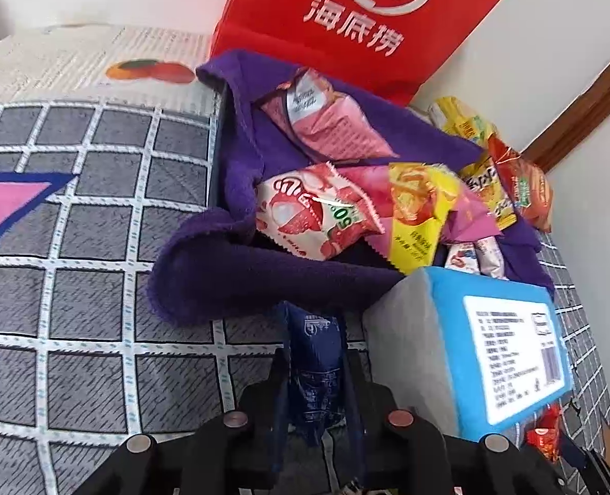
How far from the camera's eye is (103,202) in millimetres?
144

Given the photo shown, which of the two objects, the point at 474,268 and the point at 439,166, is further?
the point at 474,268

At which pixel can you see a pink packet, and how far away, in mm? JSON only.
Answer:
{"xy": [326, 126], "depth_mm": 202}

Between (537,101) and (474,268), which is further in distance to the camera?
(537,101)

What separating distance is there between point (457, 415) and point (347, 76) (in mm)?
304

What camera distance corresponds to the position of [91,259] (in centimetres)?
12.6

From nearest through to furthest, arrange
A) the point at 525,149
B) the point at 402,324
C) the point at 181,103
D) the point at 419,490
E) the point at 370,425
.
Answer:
the point at 419,490 → the point at 370,425 → the point at 402,324 → the point at 181,103 → the point at 525,149

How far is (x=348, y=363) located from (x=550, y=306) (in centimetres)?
19.2

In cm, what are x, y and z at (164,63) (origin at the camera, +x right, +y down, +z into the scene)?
(-13.2, -17.7, 24.1)

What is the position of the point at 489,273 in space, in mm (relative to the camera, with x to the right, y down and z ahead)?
(165, 20, 250)

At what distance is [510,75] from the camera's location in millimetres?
415

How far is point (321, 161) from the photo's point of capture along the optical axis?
0.729 ft

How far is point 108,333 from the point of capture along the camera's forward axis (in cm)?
11.4

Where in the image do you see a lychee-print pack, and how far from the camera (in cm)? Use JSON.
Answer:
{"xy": [311, 214], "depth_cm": 17.0}

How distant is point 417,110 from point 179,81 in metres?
0.359

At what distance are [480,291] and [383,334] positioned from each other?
2.21 inches

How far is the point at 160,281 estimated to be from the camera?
4.74 inches

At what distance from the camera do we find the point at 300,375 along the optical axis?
10.2cm

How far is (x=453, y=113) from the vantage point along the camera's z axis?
1.307 ft

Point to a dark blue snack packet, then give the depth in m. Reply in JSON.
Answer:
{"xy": [314, 358], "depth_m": 0.101}

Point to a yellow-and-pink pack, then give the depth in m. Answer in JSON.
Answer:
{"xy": [417, 209], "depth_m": 0.177}
